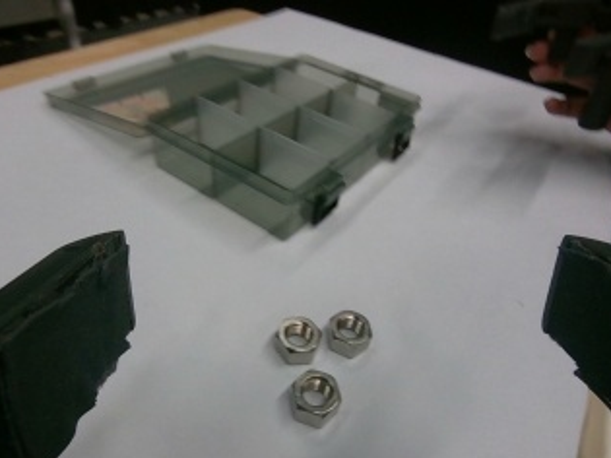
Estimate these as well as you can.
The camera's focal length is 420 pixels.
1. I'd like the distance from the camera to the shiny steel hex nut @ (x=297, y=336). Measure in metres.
About 0.222 m.
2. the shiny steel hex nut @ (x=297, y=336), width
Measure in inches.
About 0.8 in.
